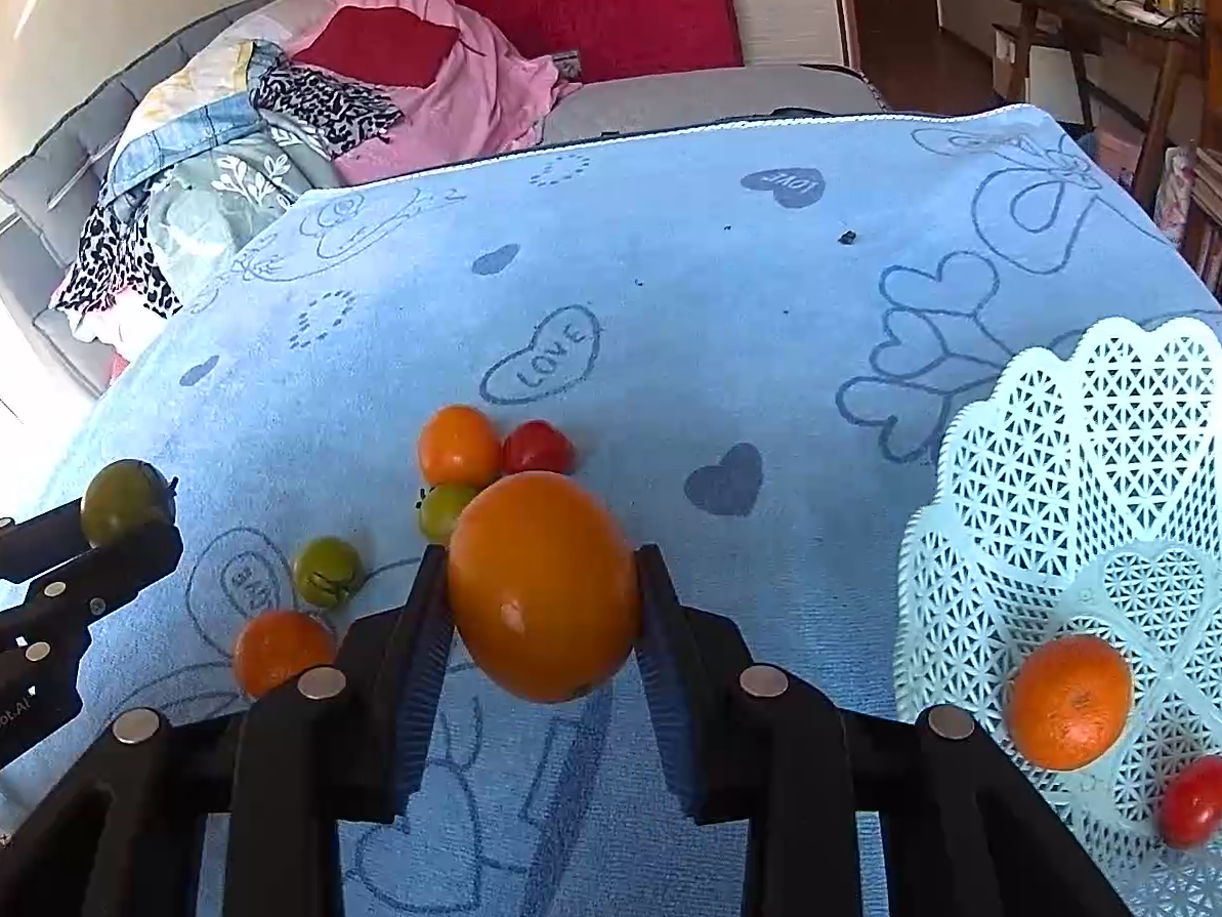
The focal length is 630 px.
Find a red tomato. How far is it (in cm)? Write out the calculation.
Location: (535, 445)
Endpoints: (503, 447), (573, 447)
Span in the image = 573 - 503 = 70 px
True span: about 2.8 cm
Depth = focal length * true span / span in the image = 630 * 2.8 / 70 = 25.2 cm
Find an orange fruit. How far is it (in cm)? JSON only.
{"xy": [541, 566], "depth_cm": 10.3}
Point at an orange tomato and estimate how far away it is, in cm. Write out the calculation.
Location: (461, 445)
Endpoints: (418, 444), (501, 448)
Span in the image = sqrt((501 - 418)^2 + (448 - 444)^2) = 83 px
True span: about 3.6 cm
Depth = focal length * true span / span in the image = 630 * 3.6 / 83 = 27.3 cm
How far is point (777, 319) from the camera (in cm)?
30.1
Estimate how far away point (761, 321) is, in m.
0.304
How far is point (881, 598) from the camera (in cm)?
18.1
